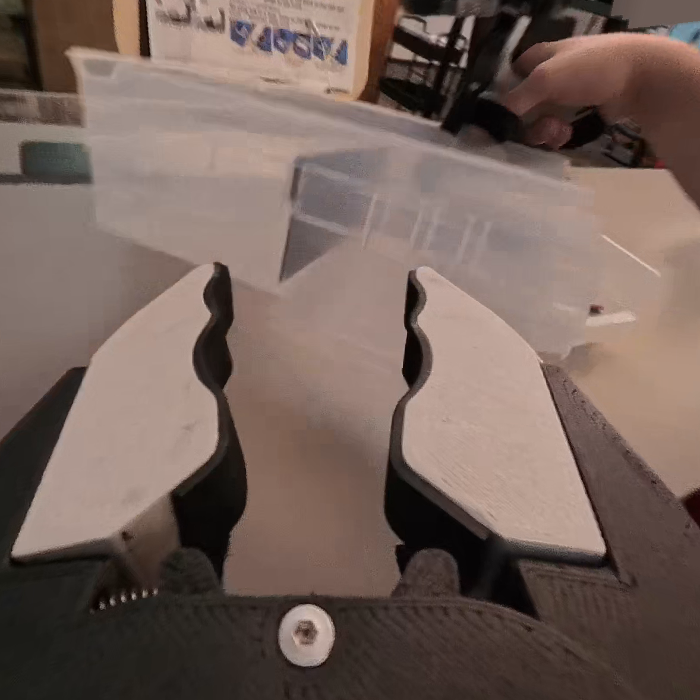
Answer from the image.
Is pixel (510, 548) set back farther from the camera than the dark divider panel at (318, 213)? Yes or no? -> no
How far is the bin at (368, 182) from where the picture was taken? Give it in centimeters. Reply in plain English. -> The bin at (368, 182) sits 22.0 centimetres from the camera.
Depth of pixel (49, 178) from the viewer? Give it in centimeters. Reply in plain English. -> The picture puts pixel (49, 178) at a depth of 54.1 centimetres.
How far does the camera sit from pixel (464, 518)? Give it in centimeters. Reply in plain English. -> Pixel (464, 518) appears at a camera distance of 6.9 centimetres.
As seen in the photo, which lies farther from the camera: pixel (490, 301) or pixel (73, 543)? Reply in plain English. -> Comparing pixel (490, 301) with pixel (73, 543), the object at greater depth is pixel (490, 301).
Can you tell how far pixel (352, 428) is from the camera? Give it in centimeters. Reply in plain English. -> Pixel (352, 428) has a depth from the camera of 40.7 centimetres.
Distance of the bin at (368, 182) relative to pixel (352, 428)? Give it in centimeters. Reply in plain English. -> From pixel (352, 428) to the bin at (368, 182) it is 23.5 centimetres.
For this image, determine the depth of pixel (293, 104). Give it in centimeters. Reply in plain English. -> Pixel (293, 104) is at a depth of 42.7 centimetres.
